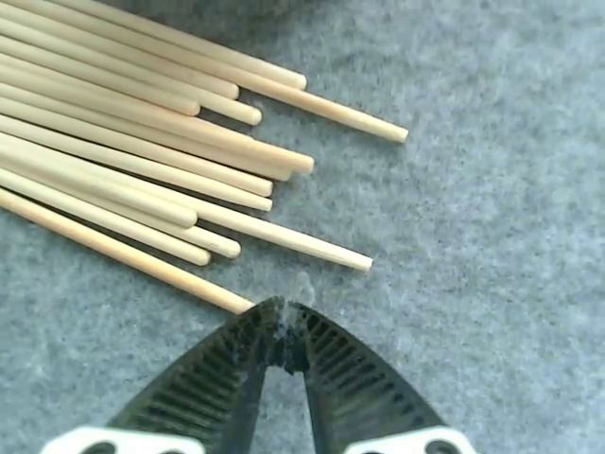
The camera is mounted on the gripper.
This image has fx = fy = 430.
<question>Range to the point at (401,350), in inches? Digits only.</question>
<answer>5.3</answer>
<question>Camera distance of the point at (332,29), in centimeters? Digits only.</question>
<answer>15.3</answer>
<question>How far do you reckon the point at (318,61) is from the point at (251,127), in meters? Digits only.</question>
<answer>0.033</answer>
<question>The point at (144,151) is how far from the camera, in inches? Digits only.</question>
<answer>5.7</answer>
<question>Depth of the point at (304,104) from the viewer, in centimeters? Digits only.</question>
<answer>14.5</answer>
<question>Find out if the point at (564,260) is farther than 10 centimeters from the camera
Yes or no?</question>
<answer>Yes.</answer>
